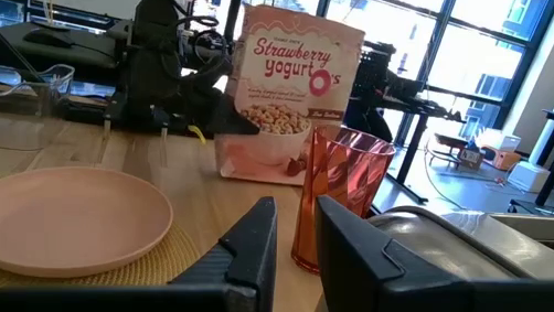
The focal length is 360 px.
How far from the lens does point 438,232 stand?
15.9 centimetres

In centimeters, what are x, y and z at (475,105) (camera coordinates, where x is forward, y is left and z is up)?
(460.7, -250.4, 64.5)

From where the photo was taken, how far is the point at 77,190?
1.410ft

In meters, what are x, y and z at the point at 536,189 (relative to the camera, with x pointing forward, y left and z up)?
(4.015, -2.844, -0.362)

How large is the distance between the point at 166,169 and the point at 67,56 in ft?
1.925

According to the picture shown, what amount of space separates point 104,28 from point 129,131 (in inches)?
112.43

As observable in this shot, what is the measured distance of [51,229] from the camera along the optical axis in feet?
1.179

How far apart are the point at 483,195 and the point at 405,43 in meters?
1.844

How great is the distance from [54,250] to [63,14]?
10.807ft

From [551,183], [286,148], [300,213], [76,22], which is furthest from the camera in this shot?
[551,183]

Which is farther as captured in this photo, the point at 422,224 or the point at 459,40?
the point at 459,40

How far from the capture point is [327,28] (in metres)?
0.552

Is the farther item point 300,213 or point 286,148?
point 286,148

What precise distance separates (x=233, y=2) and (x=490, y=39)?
13.471 ft

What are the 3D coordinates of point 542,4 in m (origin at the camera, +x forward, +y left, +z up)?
(4.324, -3.155, 1.802)

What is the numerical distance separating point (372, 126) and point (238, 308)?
3533 mm

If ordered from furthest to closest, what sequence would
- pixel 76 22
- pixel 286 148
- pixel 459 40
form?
pixel 459 40, pixel 76 22, pixel 286 148

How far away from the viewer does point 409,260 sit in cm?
6.7

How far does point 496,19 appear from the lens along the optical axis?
426.6cm

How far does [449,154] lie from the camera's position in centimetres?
439.9

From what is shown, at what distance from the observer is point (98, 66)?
0.955m

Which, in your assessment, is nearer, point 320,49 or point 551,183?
point 320,49

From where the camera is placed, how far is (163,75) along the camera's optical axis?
44.7 centimetres
